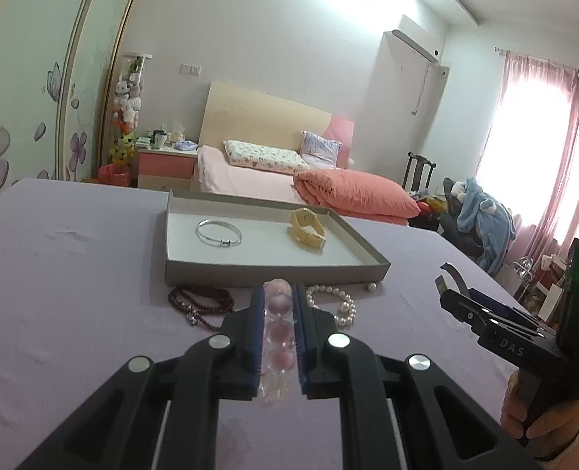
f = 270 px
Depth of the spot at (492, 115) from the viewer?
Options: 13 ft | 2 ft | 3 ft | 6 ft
6 ft
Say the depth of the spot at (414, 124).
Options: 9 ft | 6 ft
9 ft
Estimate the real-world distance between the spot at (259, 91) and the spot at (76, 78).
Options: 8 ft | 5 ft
5 ft
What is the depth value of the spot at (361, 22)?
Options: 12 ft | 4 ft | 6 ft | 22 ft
6 ft
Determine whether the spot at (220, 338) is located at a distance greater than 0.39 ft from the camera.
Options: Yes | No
No
